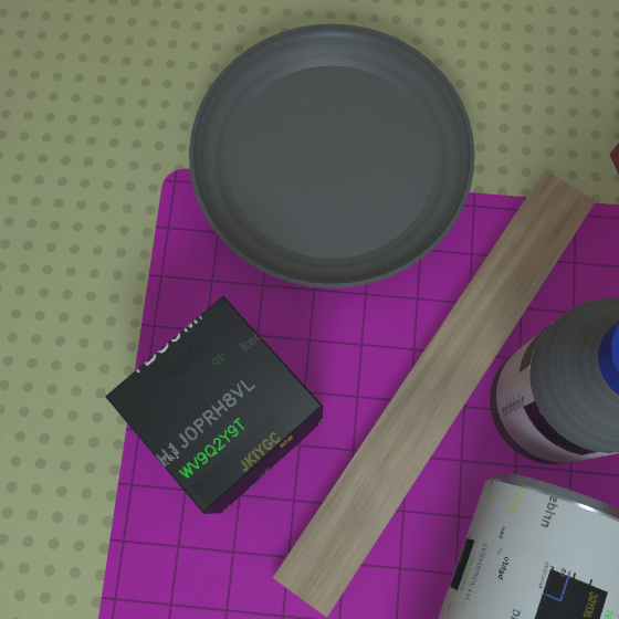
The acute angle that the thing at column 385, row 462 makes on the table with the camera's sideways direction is 55°.
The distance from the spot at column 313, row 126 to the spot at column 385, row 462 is 171 mm.
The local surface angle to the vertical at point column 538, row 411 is 0°.
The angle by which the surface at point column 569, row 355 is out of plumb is 31°.
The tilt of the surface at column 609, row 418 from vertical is 31°.
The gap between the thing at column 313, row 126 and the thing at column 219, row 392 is 27 mm.
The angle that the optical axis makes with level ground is 76°.
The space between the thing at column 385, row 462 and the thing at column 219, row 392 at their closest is 21 mm.
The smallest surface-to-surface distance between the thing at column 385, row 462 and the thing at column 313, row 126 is 22 mm.
